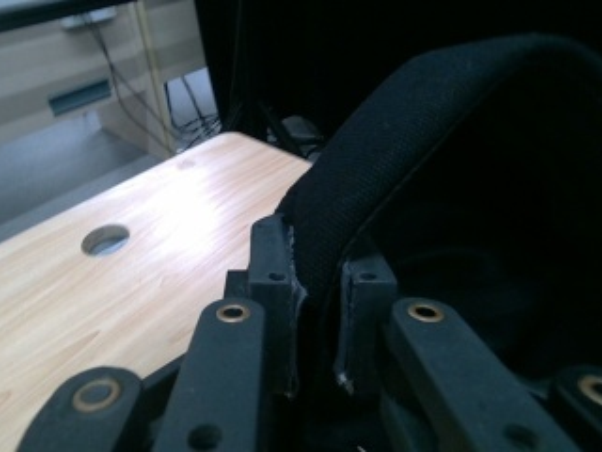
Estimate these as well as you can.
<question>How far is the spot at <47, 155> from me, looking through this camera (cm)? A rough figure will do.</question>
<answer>165 centimetres</answer>
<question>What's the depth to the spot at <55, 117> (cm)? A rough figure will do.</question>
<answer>125 centimetres</answer>
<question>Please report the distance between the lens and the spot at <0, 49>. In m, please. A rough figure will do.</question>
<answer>1.05 metres</answer>
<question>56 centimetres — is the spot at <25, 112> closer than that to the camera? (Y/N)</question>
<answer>N</answer>
